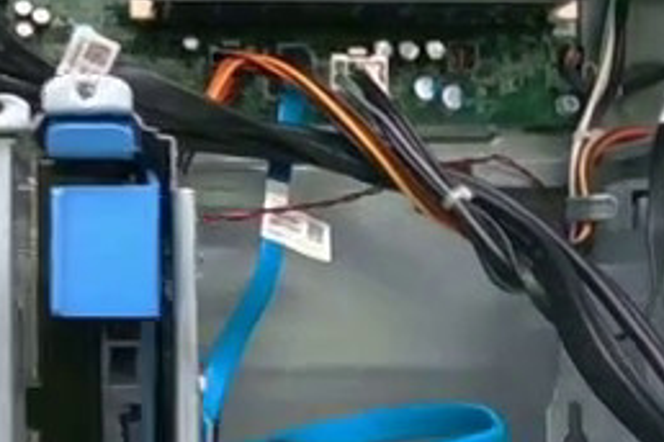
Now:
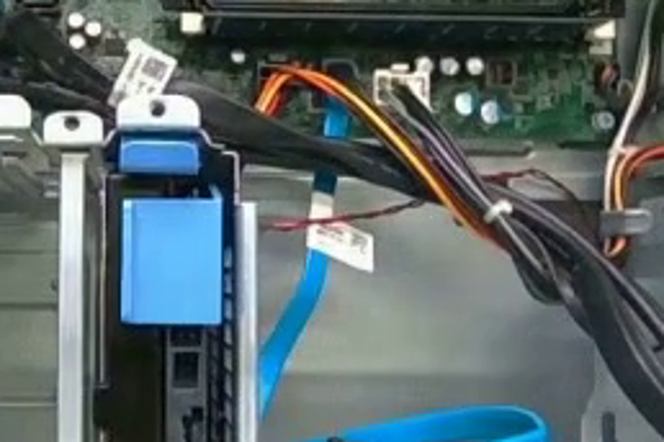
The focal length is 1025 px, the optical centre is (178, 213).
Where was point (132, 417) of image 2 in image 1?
[69, 416]
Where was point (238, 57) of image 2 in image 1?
[190, 44]
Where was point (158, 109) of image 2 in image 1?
[87, 91]
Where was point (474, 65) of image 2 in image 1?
[435, 49]
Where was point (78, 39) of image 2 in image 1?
[25, 27]
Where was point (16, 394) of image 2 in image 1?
out of view
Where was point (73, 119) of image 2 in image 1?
out of view
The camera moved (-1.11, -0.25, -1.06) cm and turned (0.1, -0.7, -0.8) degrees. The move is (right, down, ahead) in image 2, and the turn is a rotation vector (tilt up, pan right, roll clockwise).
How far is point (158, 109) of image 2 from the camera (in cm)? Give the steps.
In image 1: (87, 91)
Lens distortion: small
Corrected for the turn = (87, 91) rotated by (-0.1, 0.7, 0.8) degrees = (101, 92)
Disparity in x = 101 - 158 = -57 px
Pixels from centre = 101 - 178 = -77 px
Depth = (focal length * move right - pixels from centre * move ahead) / disparity = (1025 * (-1.11) - (-77) * (-1.06)) / (-57) = (-1137.75 - 81.62) / (-57) = -1219.37 / (-57) = 21.4 cm
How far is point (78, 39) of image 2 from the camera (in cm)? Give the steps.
In image 1: (25, 27)
Lens distortion: small
Corrected for the turn = (25, 27) rotated by (-0.1, 0.7, 0.8) degrees = (40, 27)
Disparity in x = 40 - 78 = -38 px
Pixels from centre = 40 - 178 = -138 px
Depth = (focal length * move right - pixels from centre * move ahead) / disparity = (1025 * (-1.11) - (-138) * (-1.06)) / (-38) = (-1137.75 - 146.28) / (-38) = -1284.03 / (-38) = 33.8 cm
